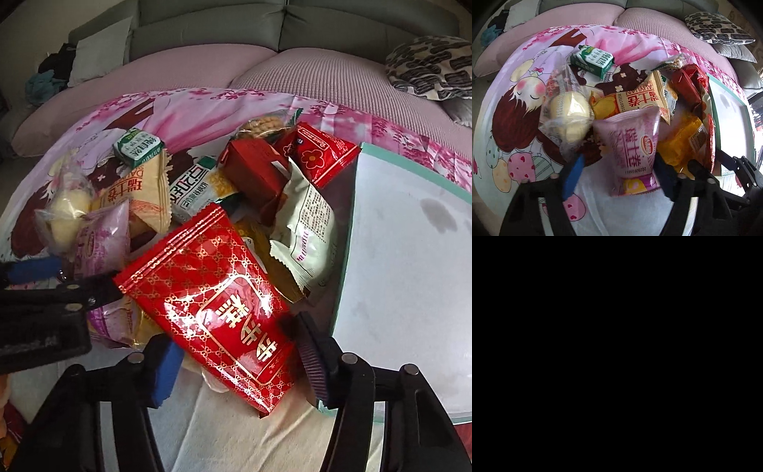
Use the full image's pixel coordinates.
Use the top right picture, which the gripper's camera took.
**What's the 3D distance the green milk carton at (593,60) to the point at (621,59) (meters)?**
Approximately 0.066 meters.

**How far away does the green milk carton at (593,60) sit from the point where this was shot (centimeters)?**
Approximately 15.5 centimeters.

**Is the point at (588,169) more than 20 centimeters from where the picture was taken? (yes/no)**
No.

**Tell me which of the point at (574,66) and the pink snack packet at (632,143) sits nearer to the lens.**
The pink snack packet at (632,143).

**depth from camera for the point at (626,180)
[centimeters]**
Approximately 9.5 centimeters.

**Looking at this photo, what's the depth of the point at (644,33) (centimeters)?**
Approximately 25.1 centimeters.

